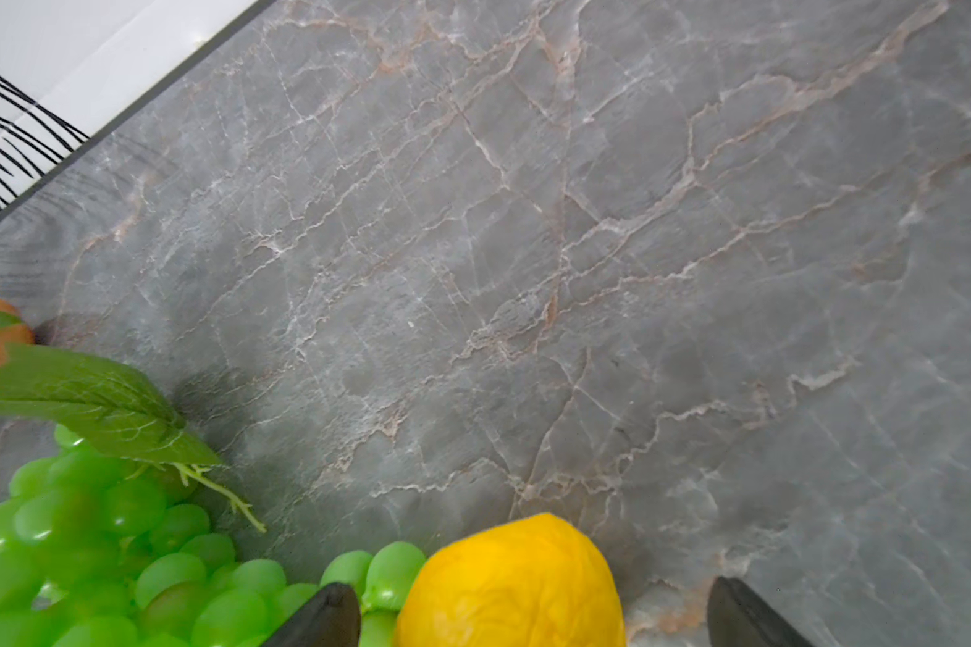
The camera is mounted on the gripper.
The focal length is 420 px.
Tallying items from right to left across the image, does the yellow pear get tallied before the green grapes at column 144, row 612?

yes

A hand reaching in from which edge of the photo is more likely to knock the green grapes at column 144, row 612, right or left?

left

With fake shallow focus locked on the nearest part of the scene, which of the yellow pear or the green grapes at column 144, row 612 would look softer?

the green grapes

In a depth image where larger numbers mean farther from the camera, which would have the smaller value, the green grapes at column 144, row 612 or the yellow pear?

the yellow pear

